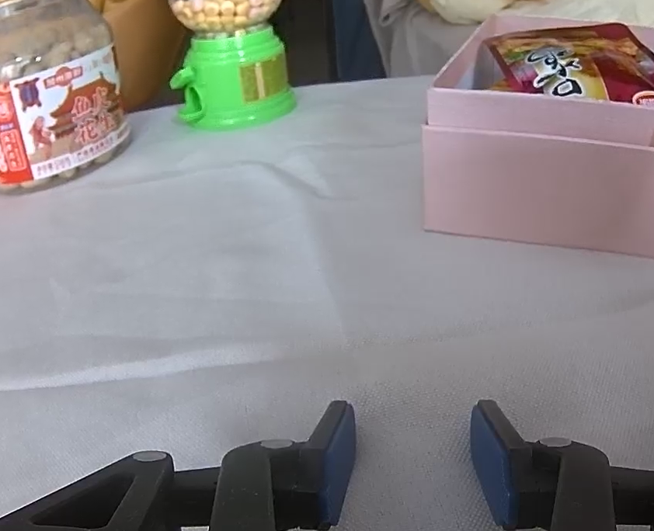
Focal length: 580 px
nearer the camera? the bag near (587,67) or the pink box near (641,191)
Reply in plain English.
Between the bag near (587,67) and the pink box near (641,191), the one that comes first in depth is the pink box.
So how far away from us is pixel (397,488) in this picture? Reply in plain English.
The depth of pixel (397,488) is 14.8 centimeters.
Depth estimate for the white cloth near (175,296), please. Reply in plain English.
Measured from the camera, the white cloth near (175,296) is 23.8 centimeters away.
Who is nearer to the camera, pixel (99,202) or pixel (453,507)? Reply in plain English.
Of pixel (99,202) and pixel (453,507), the lower depth value goes to pixel (453,507).
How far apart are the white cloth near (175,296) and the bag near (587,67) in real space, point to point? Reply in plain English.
Taking depth into account, the white cloth near (175,296) and the bag near (587,67) are 22.9 centimeters apart.
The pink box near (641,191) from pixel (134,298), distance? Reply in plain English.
The actual distance between the pink box near (641,191) and pixel (134,298) is close to 21.4 centimeters.
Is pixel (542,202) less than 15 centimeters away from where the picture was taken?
No.
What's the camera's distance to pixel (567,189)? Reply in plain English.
From the lens, pixel (567,189) is about 22.1 centimeters away.
